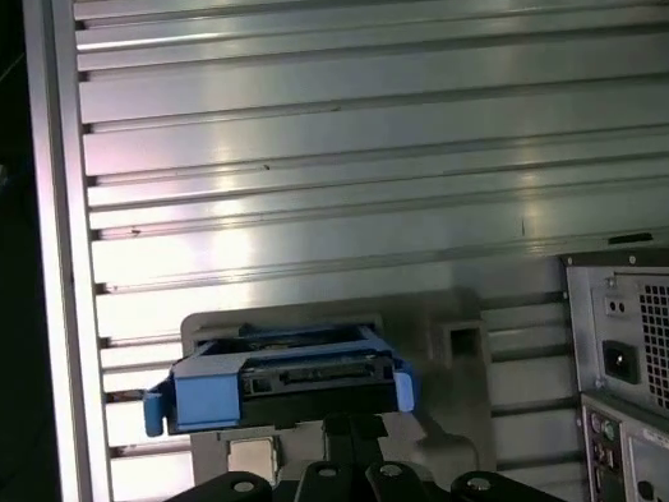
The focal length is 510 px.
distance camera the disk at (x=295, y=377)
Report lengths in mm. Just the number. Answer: 221
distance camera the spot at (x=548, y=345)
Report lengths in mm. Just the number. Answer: 384
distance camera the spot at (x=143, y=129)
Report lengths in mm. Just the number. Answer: 373
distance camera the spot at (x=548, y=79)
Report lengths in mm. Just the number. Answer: 390
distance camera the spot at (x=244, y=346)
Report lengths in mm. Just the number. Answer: 309
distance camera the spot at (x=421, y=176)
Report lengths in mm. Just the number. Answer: 385
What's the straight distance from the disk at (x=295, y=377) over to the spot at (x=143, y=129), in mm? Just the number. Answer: 246
